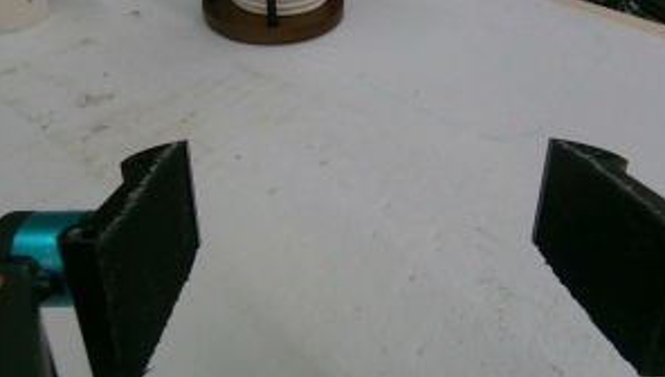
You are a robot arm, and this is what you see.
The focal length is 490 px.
lens-to-spot at pixel column 398, row 70 distance	0.320 m
depth reading for the spot at pixel column 21, row 254	0.080 m
viewer distance to the spot at pixel column 14, row 283	0.067 m
greater camera distance (the spot at pixel column 210, row 108, the spot at pixel column 187, row 21)	the spot at pixel column 187, row 21
the spot at pixel column 317, row 3 / the spot at pixel column 210, row 108 distance	0.128 m
camera depth of the spot at pixel column 317, row 3	0.356 m
